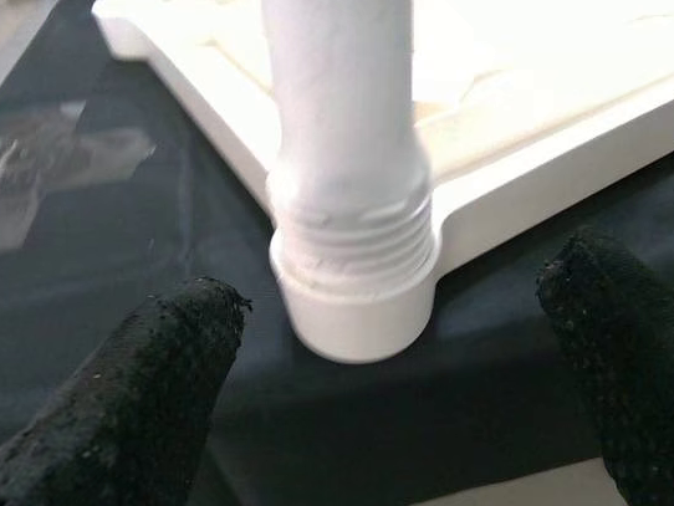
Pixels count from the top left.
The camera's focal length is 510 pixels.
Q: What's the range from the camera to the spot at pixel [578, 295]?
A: 8.7 cm
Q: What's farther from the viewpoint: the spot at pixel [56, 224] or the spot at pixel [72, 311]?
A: the spot at pixel [56, 224]
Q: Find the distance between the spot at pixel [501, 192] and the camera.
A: 18.7 cm
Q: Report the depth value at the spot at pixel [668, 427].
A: 6.2 cm
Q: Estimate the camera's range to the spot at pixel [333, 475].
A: 19.6 cm
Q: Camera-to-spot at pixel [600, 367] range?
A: 8.0 cm
